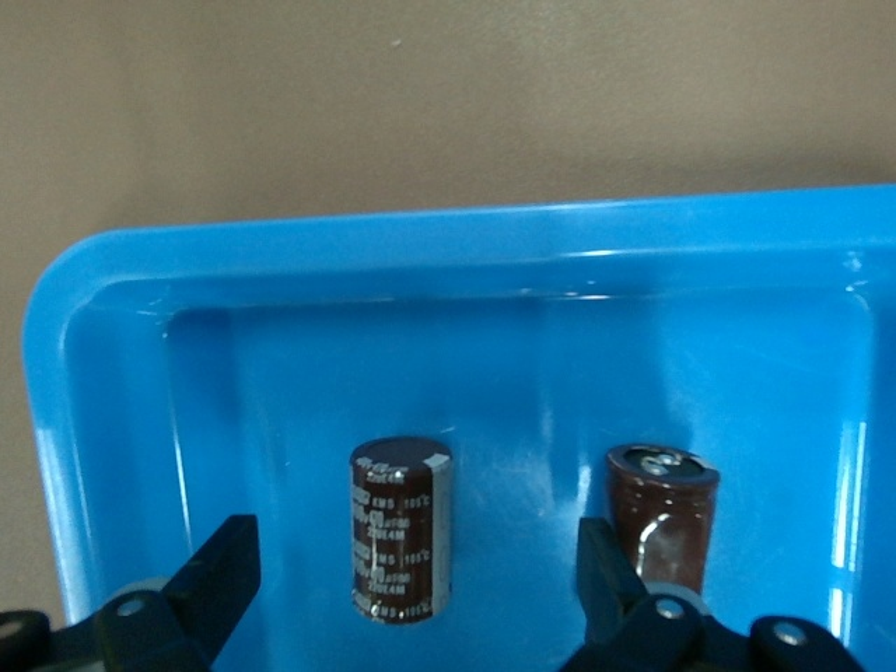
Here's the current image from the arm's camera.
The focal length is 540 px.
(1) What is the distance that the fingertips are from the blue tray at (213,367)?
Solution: About 0.087 m from the blue tray at (213,367).
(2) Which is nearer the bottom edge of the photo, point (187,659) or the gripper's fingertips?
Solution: Point (187,659) is closer to the bottom edge than the gripper's fingertips.
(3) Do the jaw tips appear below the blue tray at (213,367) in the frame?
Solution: Yes.
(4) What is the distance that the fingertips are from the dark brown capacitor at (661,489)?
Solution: About 0.073 m from the dark brown capacitor at (661,489).
